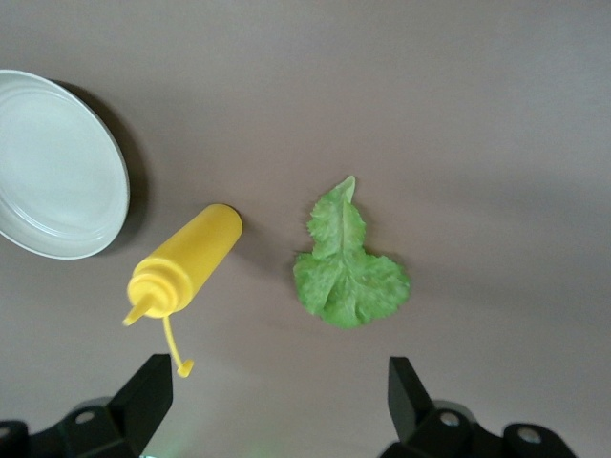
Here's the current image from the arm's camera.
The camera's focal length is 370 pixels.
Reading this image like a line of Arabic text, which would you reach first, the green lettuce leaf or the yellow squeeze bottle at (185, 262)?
the green lettuce leaf
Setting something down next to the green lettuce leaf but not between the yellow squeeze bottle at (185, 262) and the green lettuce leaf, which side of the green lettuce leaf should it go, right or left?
right
